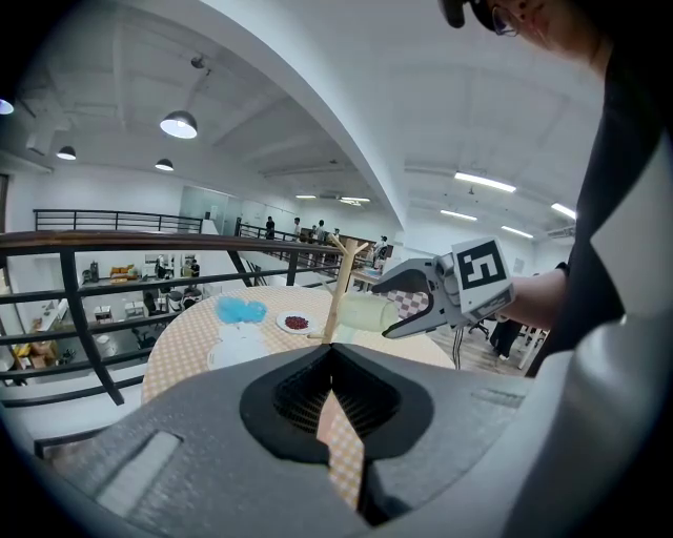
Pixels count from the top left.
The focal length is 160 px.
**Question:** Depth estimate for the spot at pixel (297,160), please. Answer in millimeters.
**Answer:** 4753 millimeters

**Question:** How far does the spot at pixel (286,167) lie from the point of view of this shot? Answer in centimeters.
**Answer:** 543 centimeters

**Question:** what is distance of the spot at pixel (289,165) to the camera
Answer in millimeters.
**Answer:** 5221 millimeters

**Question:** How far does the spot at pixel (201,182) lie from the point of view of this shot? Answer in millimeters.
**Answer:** 4119 millimeters

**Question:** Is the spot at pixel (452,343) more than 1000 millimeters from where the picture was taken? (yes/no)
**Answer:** yes

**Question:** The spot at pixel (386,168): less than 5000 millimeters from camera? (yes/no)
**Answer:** yes

